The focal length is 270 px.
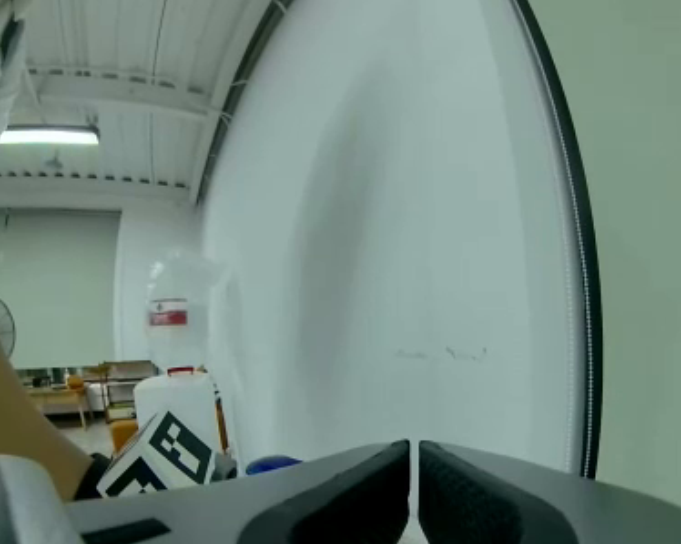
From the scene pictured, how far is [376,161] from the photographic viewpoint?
0.352 meters

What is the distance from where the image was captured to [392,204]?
31.3 cm

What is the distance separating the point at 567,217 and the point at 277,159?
70.4cm

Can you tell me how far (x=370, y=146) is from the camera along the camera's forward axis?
36.8 centimetres

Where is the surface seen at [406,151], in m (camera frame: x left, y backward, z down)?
(-0.070, -0.300, -0.138)

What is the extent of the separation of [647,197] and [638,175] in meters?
0.028

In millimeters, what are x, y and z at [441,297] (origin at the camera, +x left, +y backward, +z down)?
(-91, -238, 22)

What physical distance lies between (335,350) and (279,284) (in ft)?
0.921

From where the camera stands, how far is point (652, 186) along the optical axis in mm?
168

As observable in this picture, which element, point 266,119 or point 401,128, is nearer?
point 401,128

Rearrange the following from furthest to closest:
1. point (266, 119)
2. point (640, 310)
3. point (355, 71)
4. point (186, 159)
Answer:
point (186, 159) > point (266, 119) > point (355, 71) > point (640, 310)

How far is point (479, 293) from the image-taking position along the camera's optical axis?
0.664ft

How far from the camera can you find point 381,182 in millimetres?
336

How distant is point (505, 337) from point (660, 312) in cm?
18.5

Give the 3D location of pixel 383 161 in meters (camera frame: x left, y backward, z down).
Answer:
(-0.049, -0.338, -0.140)

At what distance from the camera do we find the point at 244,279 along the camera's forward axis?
3.150ft

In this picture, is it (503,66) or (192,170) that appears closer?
(503,66)

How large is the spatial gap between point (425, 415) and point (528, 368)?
4.89 inches

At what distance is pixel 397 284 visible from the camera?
0.961 feet

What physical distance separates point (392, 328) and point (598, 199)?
28.2 cm

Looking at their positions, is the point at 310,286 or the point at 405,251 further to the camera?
the point at 310,286

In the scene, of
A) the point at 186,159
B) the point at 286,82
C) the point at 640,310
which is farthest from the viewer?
the point at 186,159

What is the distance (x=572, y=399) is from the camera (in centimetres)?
19.0
